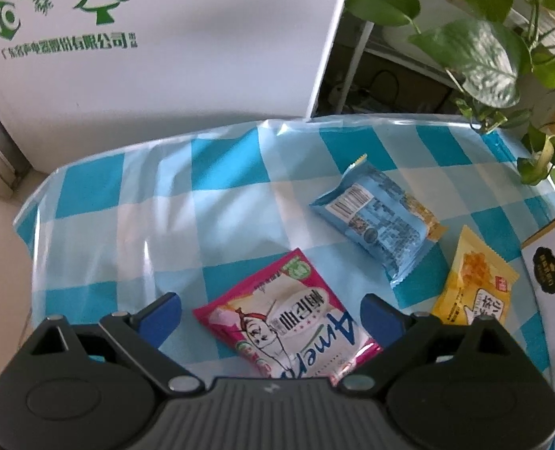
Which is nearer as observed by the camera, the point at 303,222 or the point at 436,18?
the point at 303,222

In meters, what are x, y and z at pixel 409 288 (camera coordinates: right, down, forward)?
(0.087, 0.041, 0.178)

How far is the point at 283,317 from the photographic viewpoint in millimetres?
145

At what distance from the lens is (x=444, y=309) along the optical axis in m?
0.163

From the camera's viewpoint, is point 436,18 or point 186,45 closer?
point 186,45

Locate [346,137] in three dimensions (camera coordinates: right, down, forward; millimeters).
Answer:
(60, -75, 245)

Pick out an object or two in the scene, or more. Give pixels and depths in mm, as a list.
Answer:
- yellow packet (473, 285): 168 mm
- blue packet (378, 221): 183 mm
- white appliance (155, 38): 188 mm

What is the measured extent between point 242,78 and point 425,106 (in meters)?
0.595

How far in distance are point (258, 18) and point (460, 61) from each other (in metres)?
0.133

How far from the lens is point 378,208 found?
0.189 meters

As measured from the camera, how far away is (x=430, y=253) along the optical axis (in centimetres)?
19.5

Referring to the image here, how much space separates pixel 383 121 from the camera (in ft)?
0.870

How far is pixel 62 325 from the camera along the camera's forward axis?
0.246 ft

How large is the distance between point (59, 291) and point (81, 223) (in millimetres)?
50

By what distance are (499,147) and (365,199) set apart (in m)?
0.260

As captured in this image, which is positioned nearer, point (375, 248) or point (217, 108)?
point (375, 248)

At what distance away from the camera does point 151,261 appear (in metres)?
0.166

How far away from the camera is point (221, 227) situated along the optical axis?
0.606 feet
